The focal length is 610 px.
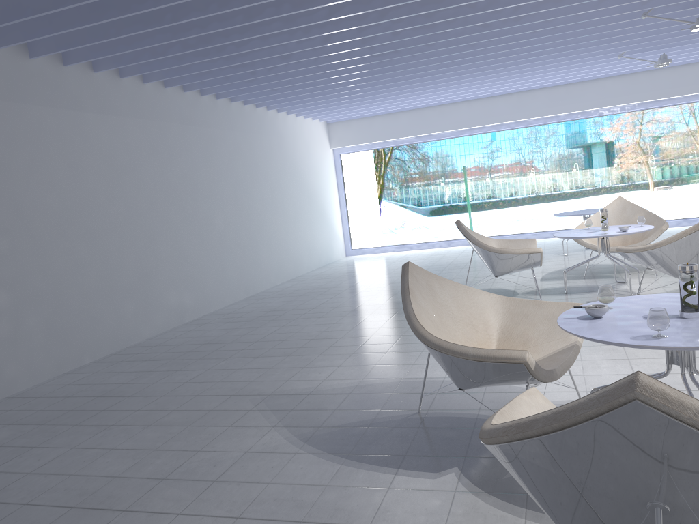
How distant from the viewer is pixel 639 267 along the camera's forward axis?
6.32 metres

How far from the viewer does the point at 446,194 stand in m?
12.2

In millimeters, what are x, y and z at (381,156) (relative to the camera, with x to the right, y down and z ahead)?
(659, -2188, 12560)

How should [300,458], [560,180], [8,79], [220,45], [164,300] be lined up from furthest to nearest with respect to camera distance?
[560,180] → [164,300] → [220,45] → [8,79] → [300,458]

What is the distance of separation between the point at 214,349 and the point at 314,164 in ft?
19.0

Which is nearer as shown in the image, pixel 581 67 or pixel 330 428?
pixel 330 428

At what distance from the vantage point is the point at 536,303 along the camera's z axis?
9.80ft

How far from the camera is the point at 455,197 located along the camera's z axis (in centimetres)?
1220

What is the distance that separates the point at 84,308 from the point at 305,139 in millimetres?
5641

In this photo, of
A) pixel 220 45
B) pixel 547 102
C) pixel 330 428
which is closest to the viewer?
pixel 330 428

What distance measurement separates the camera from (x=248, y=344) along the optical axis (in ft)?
16.3

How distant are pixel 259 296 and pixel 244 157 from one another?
1828mm

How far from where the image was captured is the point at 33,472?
9.33 feet

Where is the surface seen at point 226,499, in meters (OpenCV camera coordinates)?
(-0.47, 0.92, 2.34)

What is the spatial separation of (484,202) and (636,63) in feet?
13.2

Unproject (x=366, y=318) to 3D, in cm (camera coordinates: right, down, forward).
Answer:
(16, 51, 541)

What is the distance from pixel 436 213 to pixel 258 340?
7.88 m

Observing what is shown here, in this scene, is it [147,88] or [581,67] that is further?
[581,67]

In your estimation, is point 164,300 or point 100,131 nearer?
point 100,131

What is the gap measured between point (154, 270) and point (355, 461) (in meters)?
3.98

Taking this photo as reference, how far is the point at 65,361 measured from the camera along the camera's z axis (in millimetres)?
4786

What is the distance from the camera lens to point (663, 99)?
937 centimetres

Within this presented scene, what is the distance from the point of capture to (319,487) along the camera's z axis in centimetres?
235
